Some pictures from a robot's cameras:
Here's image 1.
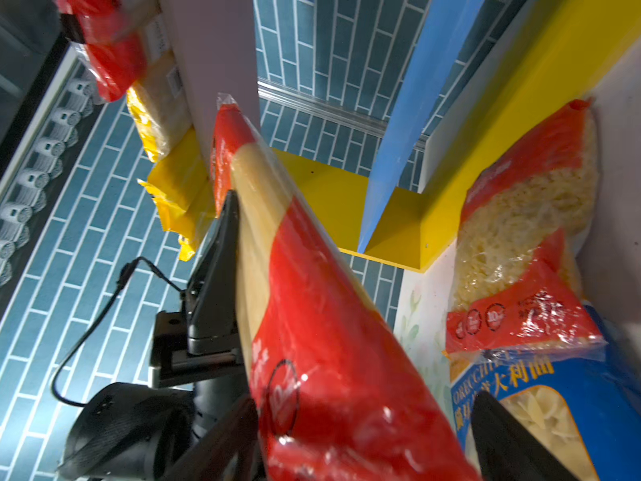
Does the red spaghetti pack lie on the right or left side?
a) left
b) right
b
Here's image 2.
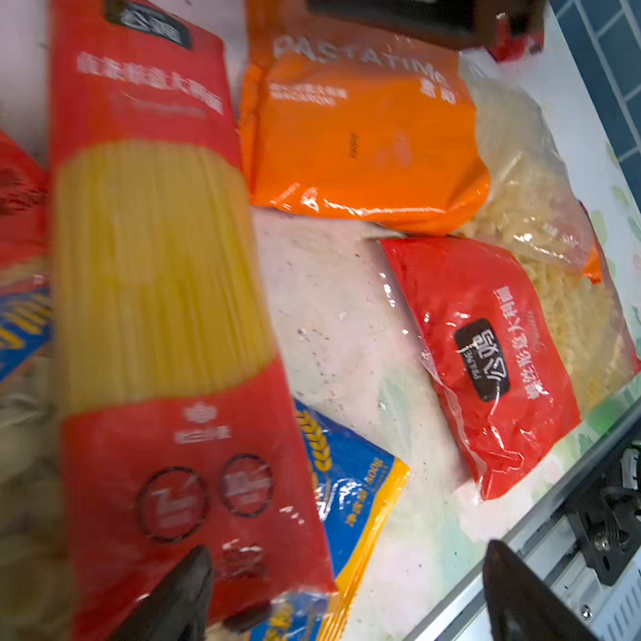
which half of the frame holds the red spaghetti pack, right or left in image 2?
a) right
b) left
a
